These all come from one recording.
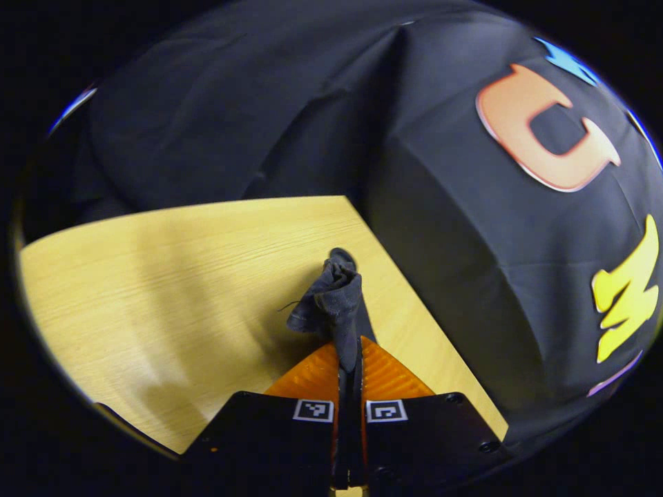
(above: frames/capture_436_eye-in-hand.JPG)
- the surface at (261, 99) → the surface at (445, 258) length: 57.7 centimetres
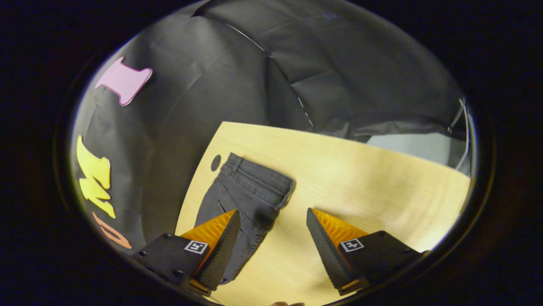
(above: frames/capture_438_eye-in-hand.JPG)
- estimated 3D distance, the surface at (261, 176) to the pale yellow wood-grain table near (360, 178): 15.3 centimetres
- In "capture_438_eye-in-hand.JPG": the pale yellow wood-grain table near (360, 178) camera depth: 13.5 centimetres
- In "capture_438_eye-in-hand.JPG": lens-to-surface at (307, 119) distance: 83.9 centimetres
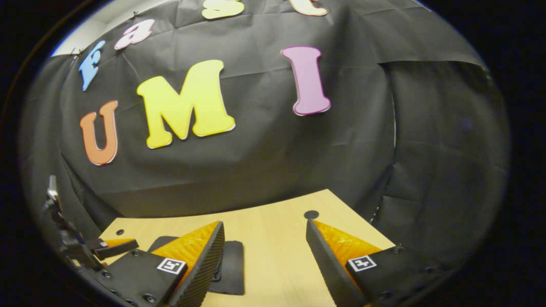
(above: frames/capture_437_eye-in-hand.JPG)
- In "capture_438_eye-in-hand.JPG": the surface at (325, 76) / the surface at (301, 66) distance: 13.5 centimetres
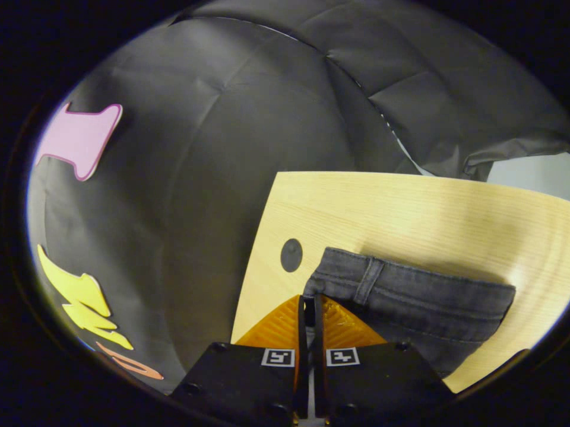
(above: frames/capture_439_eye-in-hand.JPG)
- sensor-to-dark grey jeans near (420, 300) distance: 9.7 centimetres
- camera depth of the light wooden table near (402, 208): 16.3 centimetres
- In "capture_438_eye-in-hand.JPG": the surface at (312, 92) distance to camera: 65.1 centimetres
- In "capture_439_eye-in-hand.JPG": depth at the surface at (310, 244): 26.9 centimetres
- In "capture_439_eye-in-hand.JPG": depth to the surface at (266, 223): 40.0 centimetres
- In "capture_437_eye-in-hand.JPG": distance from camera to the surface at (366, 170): 77.1 centimetres
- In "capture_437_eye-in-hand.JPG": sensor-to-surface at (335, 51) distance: 56.2 centimetres
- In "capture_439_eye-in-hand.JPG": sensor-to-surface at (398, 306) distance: 10.6 centimetres
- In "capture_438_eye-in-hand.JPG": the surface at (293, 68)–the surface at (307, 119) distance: 38.8 centimetres
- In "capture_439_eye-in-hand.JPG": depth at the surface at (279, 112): 37.2 centimetres
